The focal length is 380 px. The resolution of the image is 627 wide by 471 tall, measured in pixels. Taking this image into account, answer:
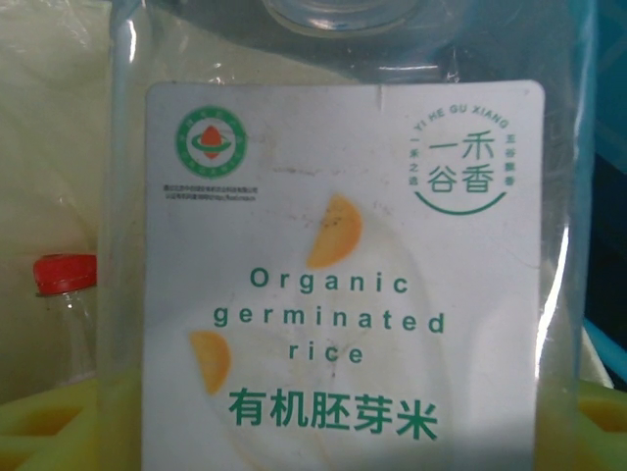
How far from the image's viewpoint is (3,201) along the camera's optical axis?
0.15 metres

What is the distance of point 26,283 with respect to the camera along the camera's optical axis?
0.18 meters

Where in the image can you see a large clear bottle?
[343, 265]

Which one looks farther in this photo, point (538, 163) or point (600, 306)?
point (600, 306)

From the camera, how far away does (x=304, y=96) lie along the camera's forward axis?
0.06m

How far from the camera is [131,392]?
61mm

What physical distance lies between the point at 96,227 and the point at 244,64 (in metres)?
0.15

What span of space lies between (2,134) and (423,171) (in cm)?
15.3

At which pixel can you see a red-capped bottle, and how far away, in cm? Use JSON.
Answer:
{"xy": [64, 294], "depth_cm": 19.1}

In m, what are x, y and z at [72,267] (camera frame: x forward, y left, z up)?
(0.193, 0.123, -0.014)

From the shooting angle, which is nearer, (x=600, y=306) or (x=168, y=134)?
(x=168, y=134)

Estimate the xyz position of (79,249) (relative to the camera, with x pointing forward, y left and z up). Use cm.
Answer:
(19.3, 11.9, -0.5)

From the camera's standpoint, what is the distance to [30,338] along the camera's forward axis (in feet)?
0.61

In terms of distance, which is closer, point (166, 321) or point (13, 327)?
point (166, 321)

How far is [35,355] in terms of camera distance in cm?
18.9

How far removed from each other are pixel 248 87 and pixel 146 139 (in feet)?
0.06

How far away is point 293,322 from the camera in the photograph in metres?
0.06

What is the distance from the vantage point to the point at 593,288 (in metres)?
0.21

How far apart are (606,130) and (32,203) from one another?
0.25 m
